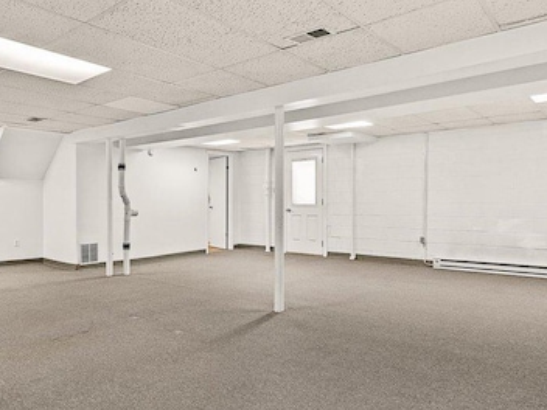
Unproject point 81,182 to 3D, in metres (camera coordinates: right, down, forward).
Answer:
(-3.40, -0.40, 7.35)

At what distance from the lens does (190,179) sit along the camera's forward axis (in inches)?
369

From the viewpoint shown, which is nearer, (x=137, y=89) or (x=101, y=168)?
(x=137, y=89)

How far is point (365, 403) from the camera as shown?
2.63 metres

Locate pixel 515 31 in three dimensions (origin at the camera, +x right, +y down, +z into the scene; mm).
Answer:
(1671, -1223, 3392)

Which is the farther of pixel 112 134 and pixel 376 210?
pixel 376 210

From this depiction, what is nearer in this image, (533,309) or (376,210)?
(533,309)

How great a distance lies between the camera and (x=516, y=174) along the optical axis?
765cm

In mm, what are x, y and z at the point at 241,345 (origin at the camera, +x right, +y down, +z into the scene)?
(-276, 1138, 3539)

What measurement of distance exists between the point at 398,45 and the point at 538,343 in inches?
105

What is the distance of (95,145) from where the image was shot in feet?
24.7

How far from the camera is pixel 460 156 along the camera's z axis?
26.7 feet

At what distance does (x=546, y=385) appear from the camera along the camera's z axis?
9.96 ft

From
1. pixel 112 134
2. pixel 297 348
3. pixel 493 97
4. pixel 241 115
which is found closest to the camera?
pixel 297 348

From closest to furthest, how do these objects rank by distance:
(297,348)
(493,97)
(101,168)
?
(297,348) → (493,97) → (101,168)

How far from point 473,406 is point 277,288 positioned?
91.1 inches

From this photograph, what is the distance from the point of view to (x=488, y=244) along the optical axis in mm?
7913

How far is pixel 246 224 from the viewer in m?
10.9

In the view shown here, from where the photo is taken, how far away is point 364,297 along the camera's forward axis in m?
5.58

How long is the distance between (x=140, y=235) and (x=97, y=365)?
5558mm

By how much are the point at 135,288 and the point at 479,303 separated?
420cm

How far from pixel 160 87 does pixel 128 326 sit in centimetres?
247

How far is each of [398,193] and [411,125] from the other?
1.66 metres
